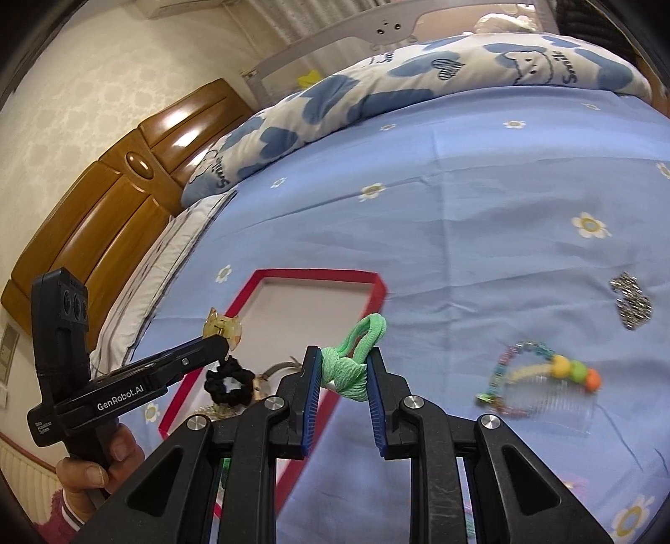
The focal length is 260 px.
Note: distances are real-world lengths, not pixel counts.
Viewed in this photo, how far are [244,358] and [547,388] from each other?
12.67 inches

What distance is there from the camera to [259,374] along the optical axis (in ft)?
0.818

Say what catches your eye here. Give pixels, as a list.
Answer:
- green hair tie [356, 347]
- beaded bracelet [524, 356]

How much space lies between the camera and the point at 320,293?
12.28 inches

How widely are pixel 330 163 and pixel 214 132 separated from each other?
1075mm

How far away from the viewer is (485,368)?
0.173 m

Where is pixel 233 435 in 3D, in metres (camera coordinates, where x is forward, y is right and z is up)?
(0.064, -0.033, -0.045)

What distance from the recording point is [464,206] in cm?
28.4

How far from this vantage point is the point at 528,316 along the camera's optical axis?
0.177m

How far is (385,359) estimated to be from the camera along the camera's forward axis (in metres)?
0.221

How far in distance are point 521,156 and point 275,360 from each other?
0.452 m

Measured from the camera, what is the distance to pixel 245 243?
50.6 cm

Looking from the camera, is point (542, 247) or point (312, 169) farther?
point (312, 169)

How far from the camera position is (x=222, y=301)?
16.27 inches

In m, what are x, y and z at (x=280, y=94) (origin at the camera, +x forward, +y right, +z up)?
(1.288, -0.386, 1.247)

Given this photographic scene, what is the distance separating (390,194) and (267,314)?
9.87 inches

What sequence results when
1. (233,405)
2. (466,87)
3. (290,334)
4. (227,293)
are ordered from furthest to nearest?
(466,87) → (227,293) → (290,334) → (233,405)

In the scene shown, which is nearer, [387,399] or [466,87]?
[387,399]
